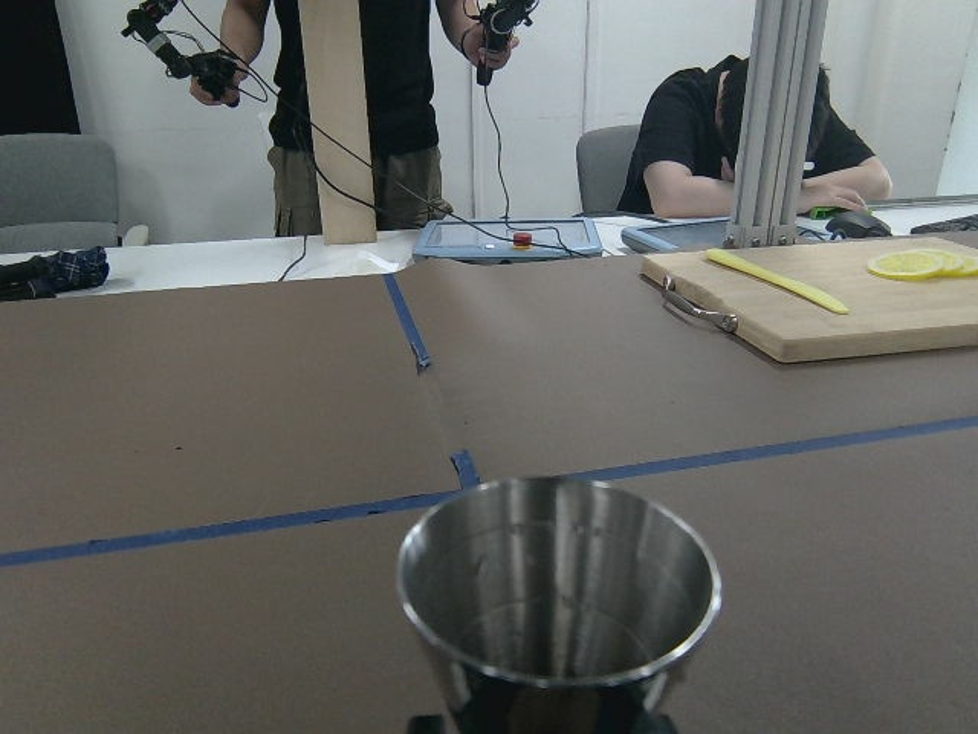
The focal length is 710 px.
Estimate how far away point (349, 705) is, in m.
0.226
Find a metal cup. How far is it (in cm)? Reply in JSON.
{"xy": [555, 595], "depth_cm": 17.8}
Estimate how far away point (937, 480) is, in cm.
34.3
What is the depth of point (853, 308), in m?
0.524
